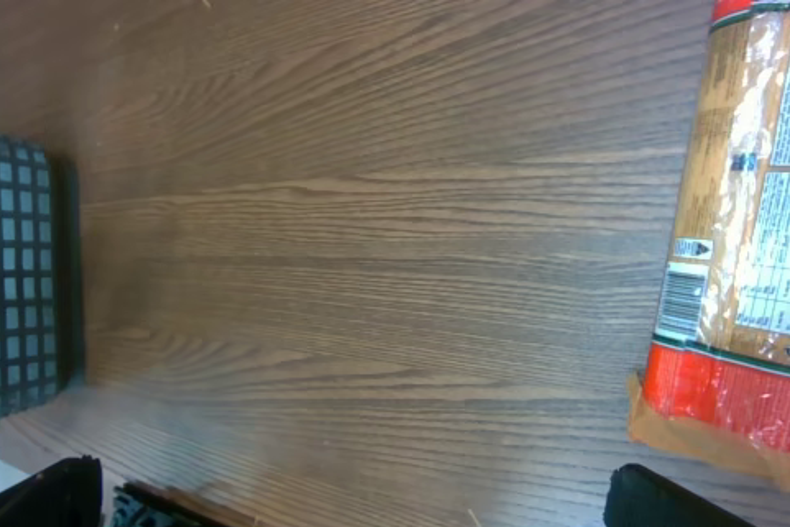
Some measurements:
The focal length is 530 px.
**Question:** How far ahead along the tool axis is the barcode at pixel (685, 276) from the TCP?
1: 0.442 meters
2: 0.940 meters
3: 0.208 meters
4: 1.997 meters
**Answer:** 3

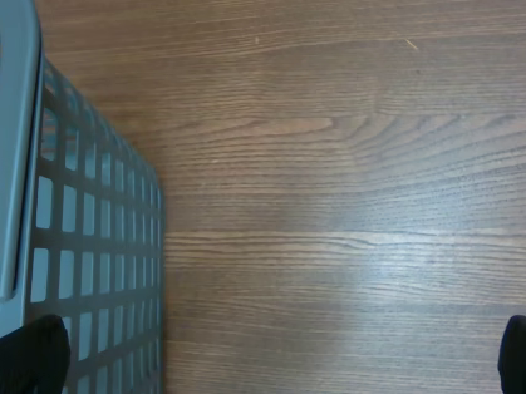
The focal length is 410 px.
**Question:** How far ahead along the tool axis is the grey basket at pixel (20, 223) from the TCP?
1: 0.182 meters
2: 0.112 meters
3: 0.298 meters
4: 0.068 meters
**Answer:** 4

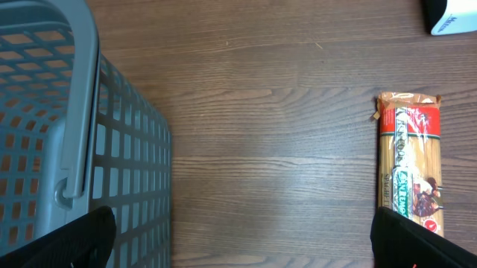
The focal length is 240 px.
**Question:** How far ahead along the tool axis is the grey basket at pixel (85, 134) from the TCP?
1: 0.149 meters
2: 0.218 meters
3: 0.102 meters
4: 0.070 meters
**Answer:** 4

